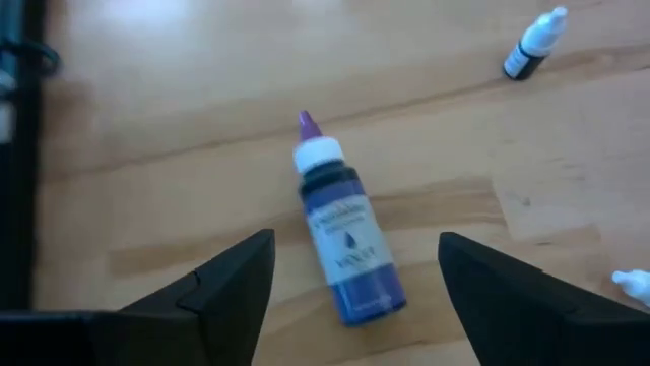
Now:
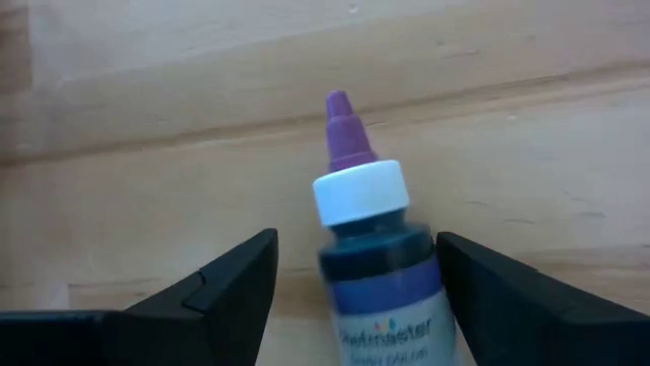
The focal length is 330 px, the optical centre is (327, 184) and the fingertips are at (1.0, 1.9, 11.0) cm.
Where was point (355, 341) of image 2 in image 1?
[324, 220]
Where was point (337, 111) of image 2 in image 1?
[304, 119]
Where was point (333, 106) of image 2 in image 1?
[302, 117]
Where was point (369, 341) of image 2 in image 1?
[332, 218]
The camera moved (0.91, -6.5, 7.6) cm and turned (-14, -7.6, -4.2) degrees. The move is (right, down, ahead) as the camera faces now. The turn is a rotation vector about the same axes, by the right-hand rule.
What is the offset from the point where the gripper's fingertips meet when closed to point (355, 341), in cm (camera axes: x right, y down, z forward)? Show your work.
Match in image 1: (324, 220)
Lens distortion: small
With the camera's turn undone = (324, 220) rotated by (14, 7.6, 4.2) degrees = (369, 140)
Shift in y = 140 - 341 = -201 px
Pixels from centre = 140 - 184 = -44 px
Depth = (focal length · move down - pixels from centre · move ahead) / shift = (330 · (-6.5) - (-44) · 7.6) / (-201) = (-2145 - (-334.4)) / (-201) = -1810.6 / (-201) = 9.0 cm
Right of the camera = (x - centre x) · depth / focal length = (355 - 327) · 9.0 / 330 = 0.8 cm
Down from the camera = (y - centre y) · depth / focal length = (341 - 184) · 9.0 / 330 = 4.3 cm
From the fingertips = (right, down, depth) - fingertips = (0.8, 4.3, 9.0) - (1.0, 1.9, 11.0) = (-0.2, 2.4, -2.0) cm
Between the fingers? maybe
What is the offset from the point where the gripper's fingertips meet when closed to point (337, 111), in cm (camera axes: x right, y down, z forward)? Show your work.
Match in image 1: (304, 119)
Lens distortion: small
With the camera's turn undone = (304, 119) rotated by (14, 7.6, 4.2) degrees = (356, 29)
Shift in y = 29 - 111 = -82 px
Pixels from centre = 29 - 184 = -155 px
Depth = (focal length · move down - pixels from centre · move ahead) / shift = (330 · (-6.5) - (-155) · 7.6) / (-82) = (-2145 - (-1178)) / (-82) = -967 / (-82) = 11.8 cm
Right of the camera = (x - centre x) · depth / focal length = (337 - 327) · 11.8 / 330 = 0.4 cm
Down from the camera = (y - centre y) · depth / focal length = (111 - 184) · 11.8 / 330 = -2.6 cm
From the fingertips = (right, down, depth) - fingertips = (0.4, -2.6, 11.8) - (1.0, 1.9, 11.0) = (-0.6, -4.5, 0.8) cm
Between the fingers? no
